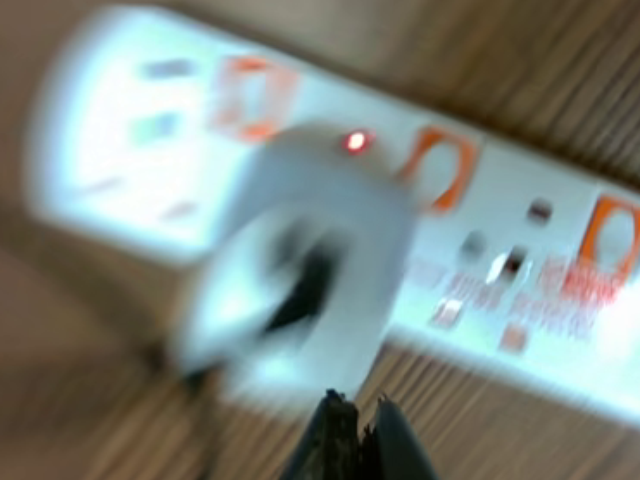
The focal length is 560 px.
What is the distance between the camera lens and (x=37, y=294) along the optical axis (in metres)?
0.221

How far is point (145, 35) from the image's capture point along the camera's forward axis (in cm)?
15.3

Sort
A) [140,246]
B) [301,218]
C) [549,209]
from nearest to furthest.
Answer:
1. [301,218]
2. [549,209]
3. [140,246]

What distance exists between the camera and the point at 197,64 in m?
0.153

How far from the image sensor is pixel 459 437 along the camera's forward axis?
21.6cm

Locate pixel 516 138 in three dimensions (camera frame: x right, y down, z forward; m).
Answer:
(0.062, -0.032, 0.169)

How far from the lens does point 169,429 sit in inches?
9.32

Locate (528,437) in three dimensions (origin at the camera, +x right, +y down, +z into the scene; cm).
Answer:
(8.1, 7.6, 21.1)

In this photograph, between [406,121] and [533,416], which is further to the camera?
[533,416]

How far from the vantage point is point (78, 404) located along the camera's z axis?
23.9 centimetres

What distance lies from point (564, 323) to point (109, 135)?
0.144m

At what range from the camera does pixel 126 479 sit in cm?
25.1

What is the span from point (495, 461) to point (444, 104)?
0.142 m

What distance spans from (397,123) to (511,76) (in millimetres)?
41

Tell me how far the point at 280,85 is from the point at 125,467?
18.3 centimetres

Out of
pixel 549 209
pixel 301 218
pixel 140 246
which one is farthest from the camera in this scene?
pixel 140 246

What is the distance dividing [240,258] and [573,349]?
0.105 meters

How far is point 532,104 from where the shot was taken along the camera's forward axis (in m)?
0.165

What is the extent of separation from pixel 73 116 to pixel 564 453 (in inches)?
8.18

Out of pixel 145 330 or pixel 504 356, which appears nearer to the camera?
pixel 504 356

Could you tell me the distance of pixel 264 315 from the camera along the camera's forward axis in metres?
0.139

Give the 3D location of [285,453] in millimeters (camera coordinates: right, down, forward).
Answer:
(-13, 87, 232)
